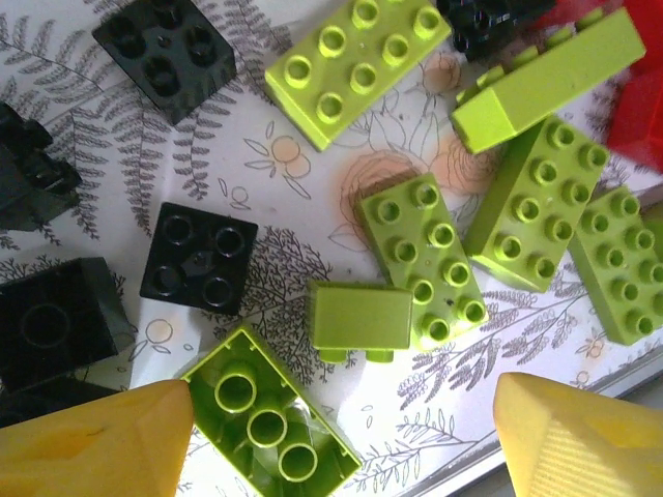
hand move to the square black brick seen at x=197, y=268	4.6 centimeters left, 1.0 centimeters up and 4.3 centimeters forward.
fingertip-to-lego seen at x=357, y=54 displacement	0.6 centimeters right, 7.2 centimeters up and 8.5 centimeters forward.
